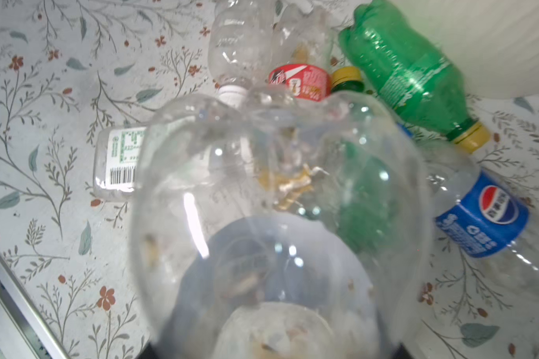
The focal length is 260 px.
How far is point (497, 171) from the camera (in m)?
0.258
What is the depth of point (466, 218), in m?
0.198
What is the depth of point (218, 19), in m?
0.256
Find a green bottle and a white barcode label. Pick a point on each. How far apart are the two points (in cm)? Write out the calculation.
Green bottle: pixel (414, 77), depth ≈ 22.7 cm
White barcode label: pixel (126, 139), depth ≈ 24.3 cm
Difference across the image ≈ 26.1 cm
Depth difference = 24.3 − 22.7 = 1.6 cm
Distance = √(difference across the image² + depth difference²) = √(26.1² + 1.6²) = 26.1 cm
